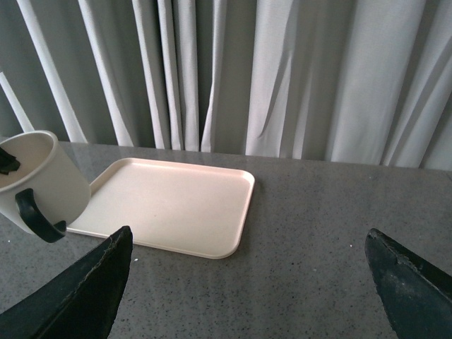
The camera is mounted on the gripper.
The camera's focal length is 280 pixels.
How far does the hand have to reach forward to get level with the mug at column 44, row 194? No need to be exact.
around 6 in
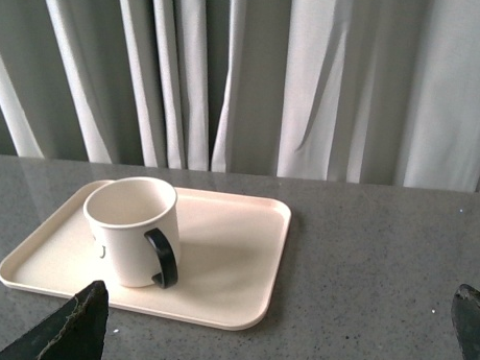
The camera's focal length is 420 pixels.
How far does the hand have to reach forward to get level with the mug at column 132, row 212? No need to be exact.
around 13 in
